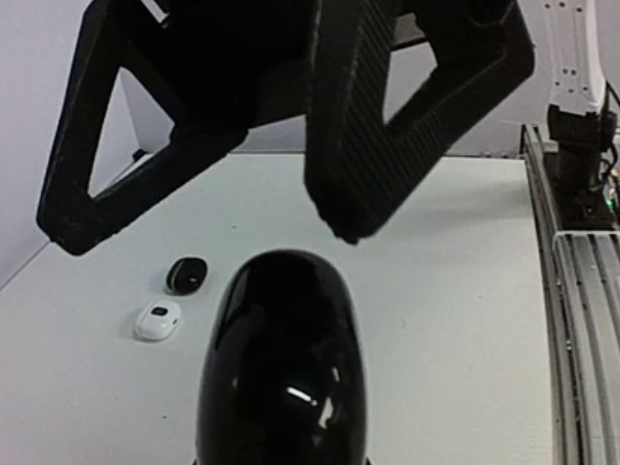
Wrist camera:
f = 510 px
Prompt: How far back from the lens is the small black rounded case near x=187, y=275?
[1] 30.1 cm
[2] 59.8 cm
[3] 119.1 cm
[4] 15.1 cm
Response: 2

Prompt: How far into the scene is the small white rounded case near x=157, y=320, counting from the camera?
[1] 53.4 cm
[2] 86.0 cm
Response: 1

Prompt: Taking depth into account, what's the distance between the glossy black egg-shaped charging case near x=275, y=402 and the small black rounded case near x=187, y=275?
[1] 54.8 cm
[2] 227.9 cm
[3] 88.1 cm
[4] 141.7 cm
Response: 1

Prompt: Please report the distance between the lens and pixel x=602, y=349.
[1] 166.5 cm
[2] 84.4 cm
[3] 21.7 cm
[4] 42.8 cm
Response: 4

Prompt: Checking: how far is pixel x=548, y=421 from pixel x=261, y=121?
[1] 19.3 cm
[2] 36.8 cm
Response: 2

